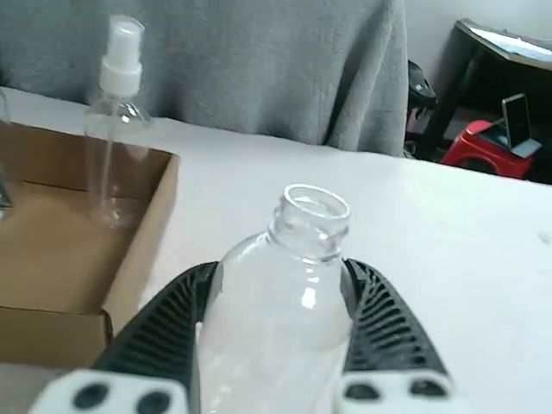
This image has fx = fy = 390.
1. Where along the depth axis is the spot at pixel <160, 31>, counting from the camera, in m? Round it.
around 0.43 metres
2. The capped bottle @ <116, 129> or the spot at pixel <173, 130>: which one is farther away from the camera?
the spot at pixel <173, 130>
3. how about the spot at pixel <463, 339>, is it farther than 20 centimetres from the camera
yes
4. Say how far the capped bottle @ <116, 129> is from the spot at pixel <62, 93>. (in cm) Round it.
around 29 centimetres
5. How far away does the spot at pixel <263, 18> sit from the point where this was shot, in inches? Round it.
around 17 inches
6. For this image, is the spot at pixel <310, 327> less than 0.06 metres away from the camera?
no
